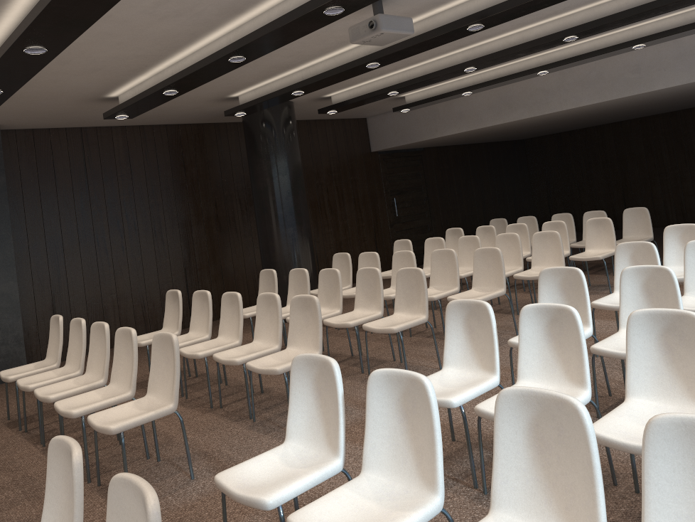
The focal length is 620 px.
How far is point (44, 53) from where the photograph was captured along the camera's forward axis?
417 cm

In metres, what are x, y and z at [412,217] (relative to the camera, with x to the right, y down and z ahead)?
(1.37, -0.92, 13.13)

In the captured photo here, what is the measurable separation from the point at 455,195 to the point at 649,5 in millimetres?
8663

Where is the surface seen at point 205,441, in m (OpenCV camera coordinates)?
(-1.05, 1.31, 4.86)

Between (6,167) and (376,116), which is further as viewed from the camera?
(376,116)

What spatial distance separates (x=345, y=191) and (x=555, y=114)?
163 inches

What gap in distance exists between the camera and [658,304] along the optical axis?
4227 millimetres

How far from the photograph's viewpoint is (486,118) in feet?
33.3

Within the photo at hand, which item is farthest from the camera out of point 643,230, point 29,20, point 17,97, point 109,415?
point 643,230

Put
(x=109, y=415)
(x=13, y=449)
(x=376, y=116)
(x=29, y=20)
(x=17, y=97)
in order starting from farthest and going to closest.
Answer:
(x=376, y=116), (x=17, y=97), (x=13, y=449), (x=109, y=415), (x=29, y=20)

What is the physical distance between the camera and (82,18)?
3.56 meters

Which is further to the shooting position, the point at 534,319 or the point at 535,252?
the point at 535,252

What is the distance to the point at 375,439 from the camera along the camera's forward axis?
2779 mm

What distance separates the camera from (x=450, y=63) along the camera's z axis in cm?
727

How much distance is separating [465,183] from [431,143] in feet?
7.35

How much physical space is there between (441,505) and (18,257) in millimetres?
7445

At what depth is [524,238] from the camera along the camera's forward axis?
30.0 ft

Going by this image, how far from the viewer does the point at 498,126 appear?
10.4 meters

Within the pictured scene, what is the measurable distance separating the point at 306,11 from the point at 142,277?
245 inches

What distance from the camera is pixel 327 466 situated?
9.59 ft

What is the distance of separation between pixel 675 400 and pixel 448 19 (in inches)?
142

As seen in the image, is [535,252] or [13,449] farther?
[535,252]

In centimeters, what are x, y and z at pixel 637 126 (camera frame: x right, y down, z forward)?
(648, -298, 1361)
